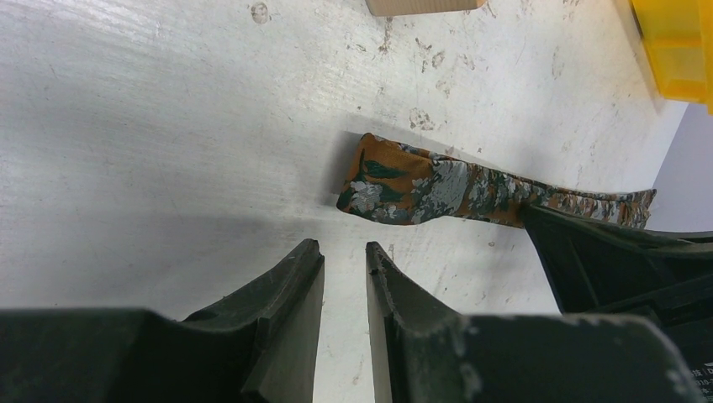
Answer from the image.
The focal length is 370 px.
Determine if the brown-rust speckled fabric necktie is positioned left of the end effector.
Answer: No
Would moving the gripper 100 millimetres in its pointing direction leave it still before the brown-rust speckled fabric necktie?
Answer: No
